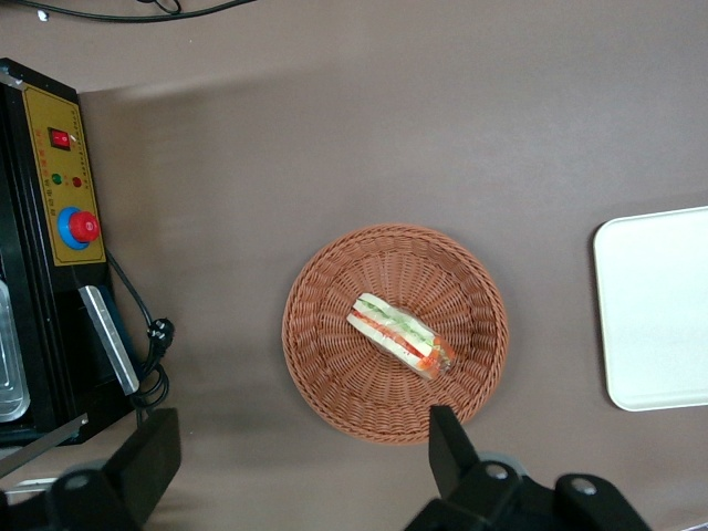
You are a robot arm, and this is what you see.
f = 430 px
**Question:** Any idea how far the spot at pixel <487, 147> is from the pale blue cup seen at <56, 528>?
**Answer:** I can't see the pale blue cup here.

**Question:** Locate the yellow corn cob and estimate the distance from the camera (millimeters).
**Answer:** This image doesn't seem to have a yellow corn cob in it.

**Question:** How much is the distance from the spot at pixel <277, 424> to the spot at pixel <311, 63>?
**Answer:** 528 mm

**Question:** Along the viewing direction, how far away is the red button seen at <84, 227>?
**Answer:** 582 mm

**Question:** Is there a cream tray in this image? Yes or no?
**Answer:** yes

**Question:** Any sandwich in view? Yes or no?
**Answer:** yes

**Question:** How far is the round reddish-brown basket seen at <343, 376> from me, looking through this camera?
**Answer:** 614 mm

